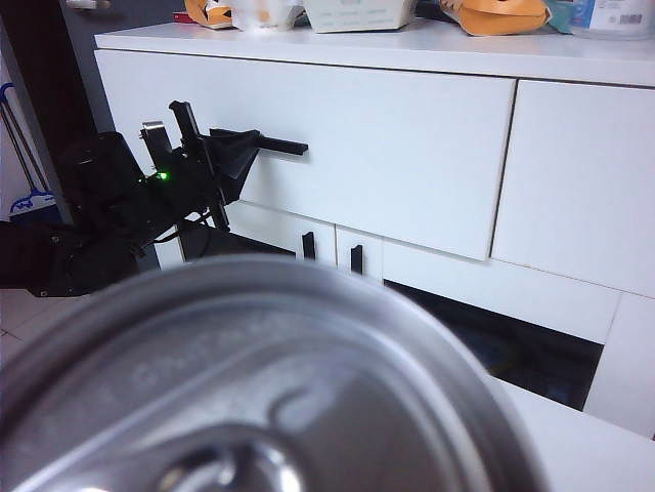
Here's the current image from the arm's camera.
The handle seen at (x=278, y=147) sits 58 cm from the camera.
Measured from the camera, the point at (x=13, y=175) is 217 cm away.
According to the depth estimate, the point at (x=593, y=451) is 44 cm from the camera.
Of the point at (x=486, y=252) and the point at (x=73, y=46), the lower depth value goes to the point at (x=486, y=252).
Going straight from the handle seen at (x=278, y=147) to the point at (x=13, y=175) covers 214 cm.
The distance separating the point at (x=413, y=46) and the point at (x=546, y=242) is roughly 24 cm.
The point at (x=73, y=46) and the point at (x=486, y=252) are 146 cm apart.
